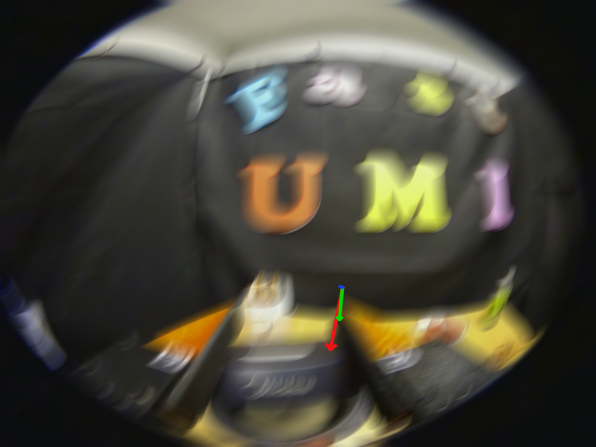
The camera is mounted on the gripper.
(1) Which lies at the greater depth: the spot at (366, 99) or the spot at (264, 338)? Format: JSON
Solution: {"result": "spot at (366, 99)"}
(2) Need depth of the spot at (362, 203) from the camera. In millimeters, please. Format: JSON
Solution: {"result_mm": 702}
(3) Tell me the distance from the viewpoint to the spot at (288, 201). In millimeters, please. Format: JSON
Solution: {"result_mm": 756}
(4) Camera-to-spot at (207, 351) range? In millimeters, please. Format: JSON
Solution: {"result_mm": 77}
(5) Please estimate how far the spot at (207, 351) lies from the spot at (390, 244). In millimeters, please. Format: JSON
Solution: {"result_mm": 722}
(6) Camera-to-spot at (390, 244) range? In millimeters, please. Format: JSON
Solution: {"result_mm": 681}
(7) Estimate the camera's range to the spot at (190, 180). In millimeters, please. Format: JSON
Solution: {"result_mm": 763}
